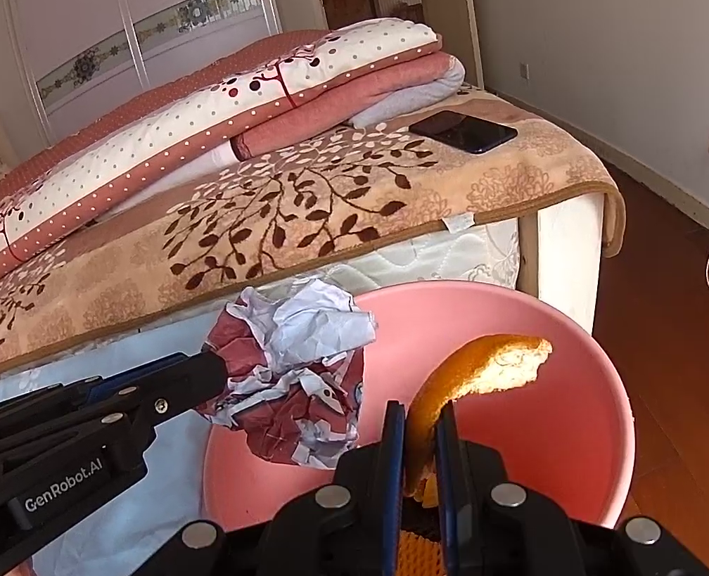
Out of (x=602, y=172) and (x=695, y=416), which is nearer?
(x=602, y=172)

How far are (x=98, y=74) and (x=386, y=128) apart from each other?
2600 millimetres

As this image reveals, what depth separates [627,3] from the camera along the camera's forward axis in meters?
0.994

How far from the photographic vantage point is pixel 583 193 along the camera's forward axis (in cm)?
42.1

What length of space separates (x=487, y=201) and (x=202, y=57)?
2.480 m

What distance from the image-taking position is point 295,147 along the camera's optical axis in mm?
661

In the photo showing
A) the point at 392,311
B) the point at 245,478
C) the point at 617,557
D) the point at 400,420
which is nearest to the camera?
the point at 617,557

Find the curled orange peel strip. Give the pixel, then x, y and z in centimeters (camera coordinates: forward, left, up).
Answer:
(481, 370), at (11.6, -3.5, -2.3)

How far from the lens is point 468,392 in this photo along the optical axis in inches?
4.54

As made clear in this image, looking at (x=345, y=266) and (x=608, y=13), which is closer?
(x=345, y=266)

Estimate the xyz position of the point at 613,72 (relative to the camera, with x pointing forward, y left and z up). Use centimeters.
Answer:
(123.7, -91.2, 81.2)

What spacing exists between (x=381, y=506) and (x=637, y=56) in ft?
5.186

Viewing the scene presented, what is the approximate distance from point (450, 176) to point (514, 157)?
3.19 inches

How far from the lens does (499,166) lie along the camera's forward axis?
1.507 ft

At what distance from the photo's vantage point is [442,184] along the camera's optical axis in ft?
1.508

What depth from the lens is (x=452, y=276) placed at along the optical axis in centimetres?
51.6

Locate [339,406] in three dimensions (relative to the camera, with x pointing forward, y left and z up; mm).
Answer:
(155, 6, -43)

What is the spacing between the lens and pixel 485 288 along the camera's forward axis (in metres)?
0.263
